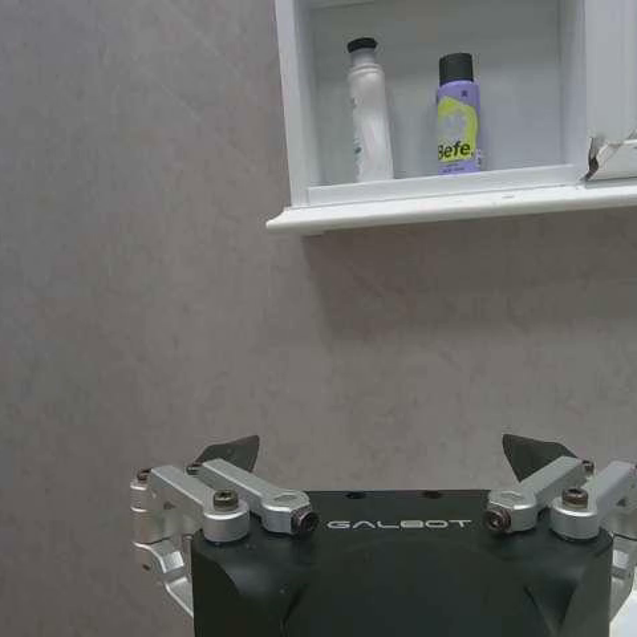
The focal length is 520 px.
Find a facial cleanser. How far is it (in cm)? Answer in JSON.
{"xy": [366, 110], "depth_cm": 52.8}
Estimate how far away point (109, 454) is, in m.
0.70
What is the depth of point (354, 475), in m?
0.66
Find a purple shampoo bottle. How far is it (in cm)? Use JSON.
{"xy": [459, 116], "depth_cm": 51.2}
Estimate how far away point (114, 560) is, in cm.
72.0
